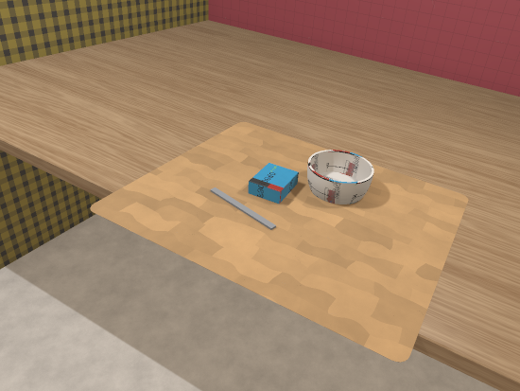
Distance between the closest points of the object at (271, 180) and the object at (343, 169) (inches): 0.6in
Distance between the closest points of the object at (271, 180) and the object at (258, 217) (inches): 1.3in
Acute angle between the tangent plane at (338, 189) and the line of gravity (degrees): 4°
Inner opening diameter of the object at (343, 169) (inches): 4.4in
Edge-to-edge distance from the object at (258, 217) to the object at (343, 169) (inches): 4.5in
